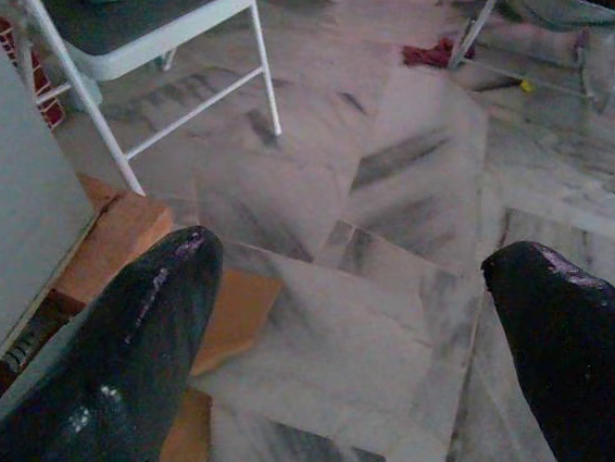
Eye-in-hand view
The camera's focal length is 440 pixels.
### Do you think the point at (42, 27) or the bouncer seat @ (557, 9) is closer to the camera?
point at (42, 27)

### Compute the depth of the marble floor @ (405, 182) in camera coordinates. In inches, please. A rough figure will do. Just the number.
42

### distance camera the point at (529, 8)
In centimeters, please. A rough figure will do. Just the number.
114

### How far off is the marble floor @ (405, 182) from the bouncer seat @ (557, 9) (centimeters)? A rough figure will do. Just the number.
57

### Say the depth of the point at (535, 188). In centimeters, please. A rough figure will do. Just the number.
110

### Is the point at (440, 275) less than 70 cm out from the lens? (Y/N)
N

